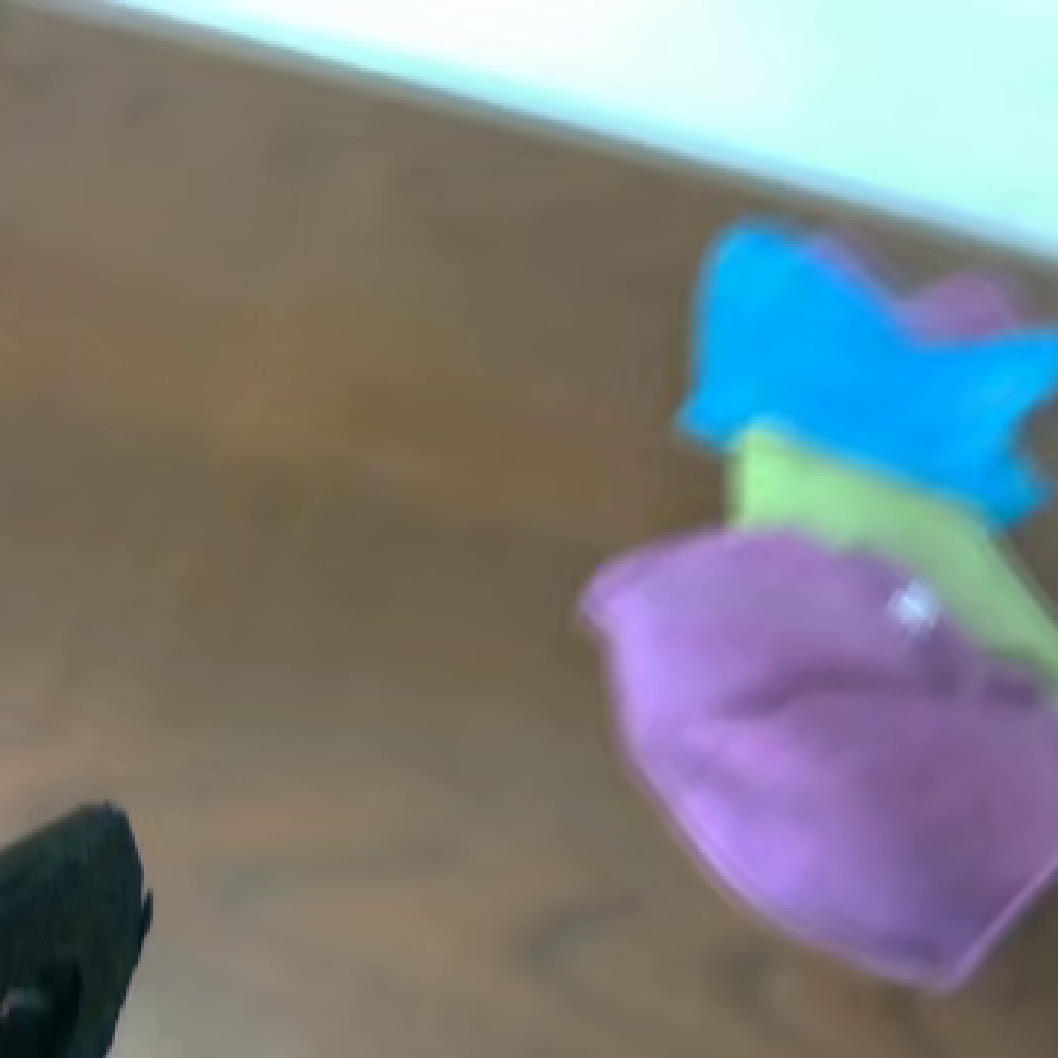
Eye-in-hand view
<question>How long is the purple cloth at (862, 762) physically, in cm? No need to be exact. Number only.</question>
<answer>26</answer>
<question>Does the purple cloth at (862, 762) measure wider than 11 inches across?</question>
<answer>no</answer>
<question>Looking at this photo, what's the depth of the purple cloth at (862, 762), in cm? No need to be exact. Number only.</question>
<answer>46</answer>
